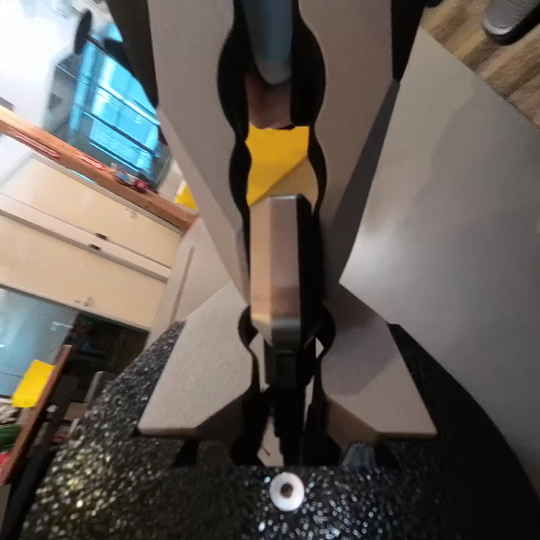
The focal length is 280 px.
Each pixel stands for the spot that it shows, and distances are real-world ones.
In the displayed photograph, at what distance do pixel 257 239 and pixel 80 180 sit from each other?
582.3 cm

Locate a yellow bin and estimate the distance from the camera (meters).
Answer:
(275, 163), 0.409 meters

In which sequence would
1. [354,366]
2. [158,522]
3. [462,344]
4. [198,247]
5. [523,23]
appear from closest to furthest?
[158,522] → [354,366] → [462,344] → [523,23] → [198,247]

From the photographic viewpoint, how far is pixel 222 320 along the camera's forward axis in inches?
3.75

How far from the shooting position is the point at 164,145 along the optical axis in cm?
522.9

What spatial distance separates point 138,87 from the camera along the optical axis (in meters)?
5.261

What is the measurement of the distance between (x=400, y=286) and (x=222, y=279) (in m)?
0.331

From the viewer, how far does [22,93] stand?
420.0cm

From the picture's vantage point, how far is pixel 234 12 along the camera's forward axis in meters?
0.087

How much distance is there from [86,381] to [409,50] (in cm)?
428.2

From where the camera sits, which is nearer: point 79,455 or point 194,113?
point 79,455

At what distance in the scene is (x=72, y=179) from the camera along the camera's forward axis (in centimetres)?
478.5

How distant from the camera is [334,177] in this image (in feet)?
0.271

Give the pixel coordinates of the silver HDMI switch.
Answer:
(275, 250)

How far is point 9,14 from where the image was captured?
12.768 feet

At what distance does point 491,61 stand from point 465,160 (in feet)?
4.844

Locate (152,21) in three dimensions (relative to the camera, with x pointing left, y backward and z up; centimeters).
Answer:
(3.3, -9.0, 7.0)

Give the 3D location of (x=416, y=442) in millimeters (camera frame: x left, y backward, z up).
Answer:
(-32, -56, -38)

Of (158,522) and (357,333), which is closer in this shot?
(158,522)

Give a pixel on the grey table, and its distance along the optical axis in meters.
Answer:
[457, 213], 0.169 meters
